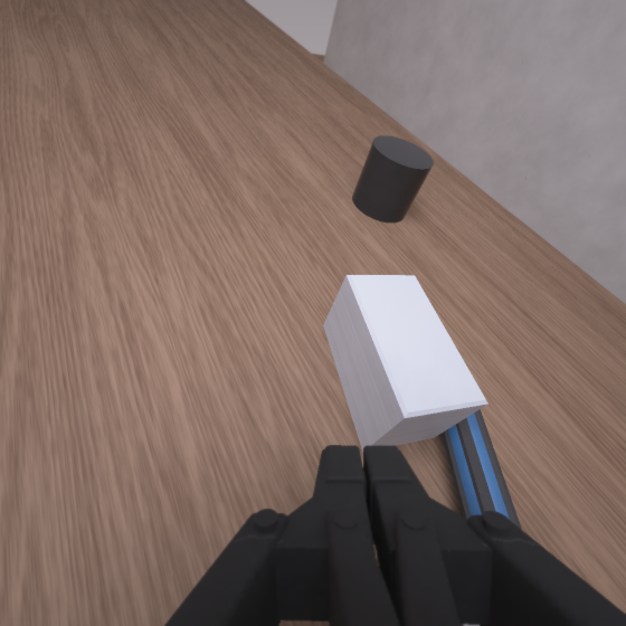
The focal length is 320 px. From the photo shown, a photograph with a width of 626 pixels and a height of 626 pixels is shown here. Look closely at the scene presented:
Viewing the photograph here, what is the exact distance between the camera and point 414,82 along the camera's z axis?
2.256ft

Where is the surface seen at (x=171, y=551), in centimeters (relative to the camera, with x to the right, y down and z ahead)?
(-4.7, 8.0, 10.8)

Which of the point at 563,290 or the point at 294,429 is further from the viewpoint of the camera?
the point at 563,290

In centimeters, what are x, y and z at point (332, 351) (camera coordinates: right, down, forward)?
(1.0, 2.1, 17.3)

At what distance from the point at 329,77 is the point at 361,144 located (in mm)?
217

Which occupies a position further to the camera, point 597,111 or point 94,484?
point 597,111

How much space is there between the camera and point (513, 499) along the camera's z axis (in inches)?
5.88

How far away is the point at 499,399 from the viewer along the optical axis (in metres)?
0.18

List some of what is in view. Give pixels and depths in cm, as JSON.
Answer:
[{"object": "block", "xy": [397, 361], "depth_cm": 12.7}, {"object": "screwdriver", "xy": [476, 470], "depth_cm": 13.3}, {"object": "cylinder", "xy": [390, 179], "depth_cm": 24.4}]

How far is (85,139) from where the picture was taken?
0.24 m

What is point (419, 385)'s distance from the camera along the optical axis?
122mm

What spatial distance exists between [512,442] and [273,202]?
0.22m

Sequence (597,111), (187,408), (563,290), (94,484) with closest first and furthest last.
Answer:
(94,484), (187,408), (563,290), (597,111)

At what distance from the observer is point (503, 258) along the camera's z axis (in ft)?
0.93

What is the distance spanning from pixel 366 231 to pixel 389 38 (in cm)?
71.8

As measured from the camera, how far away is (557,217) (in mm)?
530

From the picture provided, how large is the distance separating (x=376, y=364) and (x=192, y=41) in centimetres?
53.3

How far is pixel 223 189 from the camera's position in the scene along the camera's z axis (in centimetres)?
24.4
